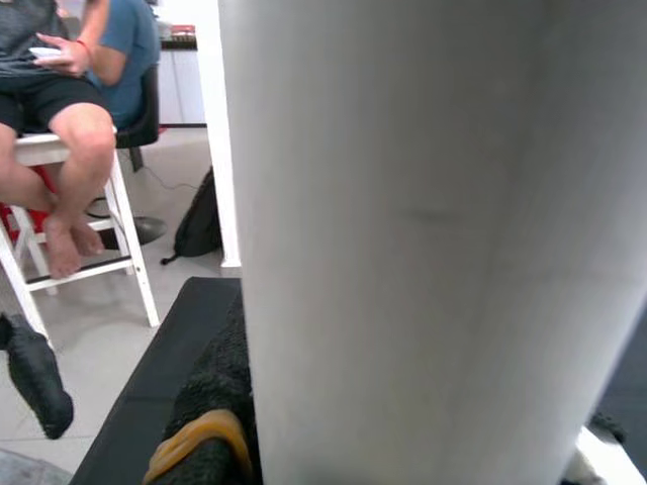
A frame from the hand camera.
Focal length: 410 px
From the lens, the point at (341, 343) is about 5.5 cm away.
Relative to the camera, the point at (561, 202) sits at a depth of 4.6 cm.
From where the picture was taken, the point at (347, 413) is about 6.0 cm away.
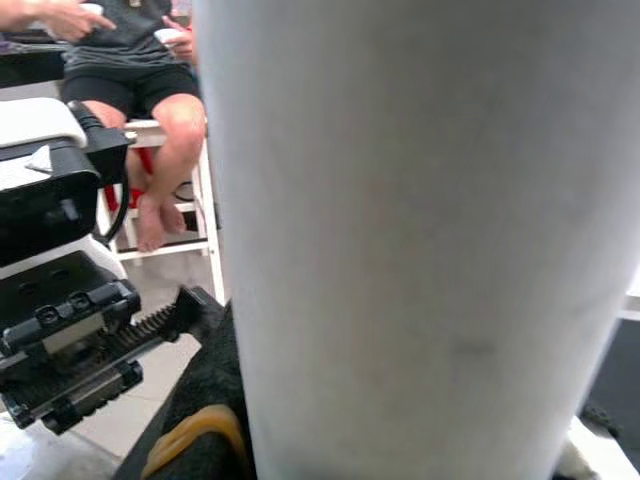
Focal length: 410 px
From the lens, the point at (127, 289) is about 15.1 cm away.
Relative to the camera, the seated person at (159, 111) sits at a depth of 104.0 cm.
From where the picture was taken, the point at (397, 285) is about 5.3 cm away.
